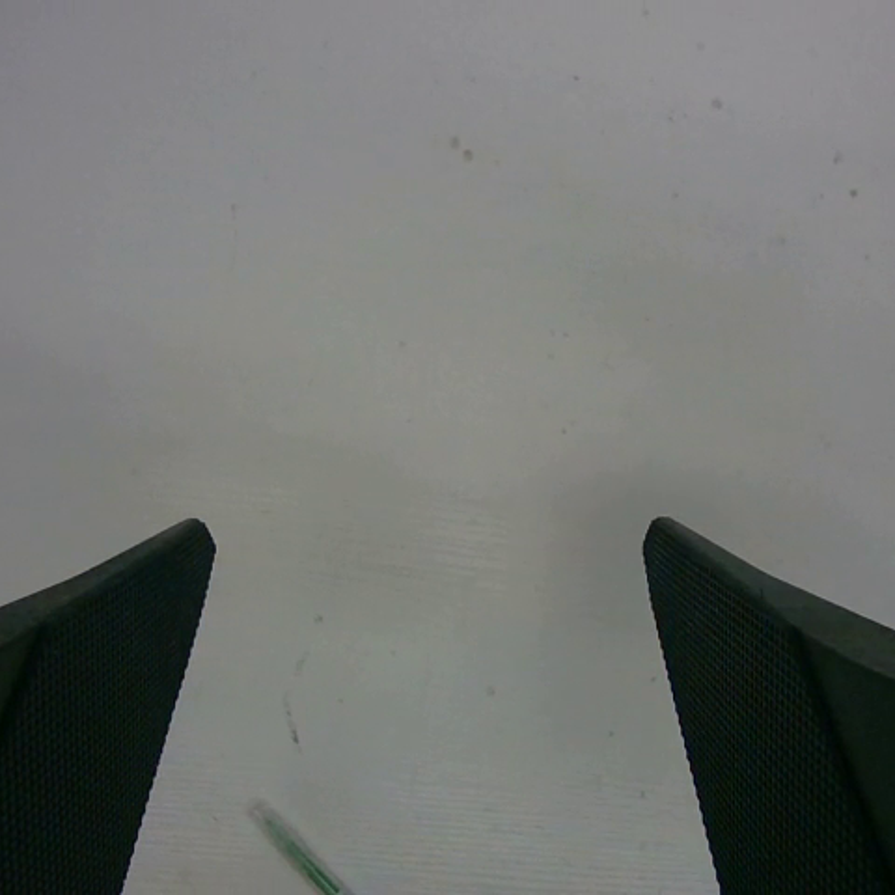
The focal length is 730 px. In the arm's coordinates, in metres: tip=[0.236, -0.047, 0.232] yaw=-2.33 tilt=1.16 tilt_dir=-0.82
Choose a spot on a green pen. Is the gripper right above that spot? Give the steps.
Green pen: pixel (284, 838)
Spot straight below the gripper: (375, 641)
Gap right in the picture ≈ -0.039 m
Gap up in the picture ≈ -0.087 m
Picture right, in the arm's axes = (cos(yaw), sin(yaw)) = (cos(-2.33), sin(-2.33)) = (-0.688, -0.725)
Picture up, in the arm's axes = (-sin(yaw), cos(yaw)) = (0.725, -0.688)
Move = gap right * picture right + gap up * picture up = -0.039 * (-0.688, -0.725) + (-0.087) * (0.725, -0.688) = (-0.036, 0.088) m
Target = tip + move = (0.236, -0.047) + (-0.036, 0.088) = (0.200, 0.041) m
Distance to move = sqrt((-0.036)^2 + 0.088^2) = 0.095 m
Lined up (within 0.02 m)? 0.095 >= 0.02, so no
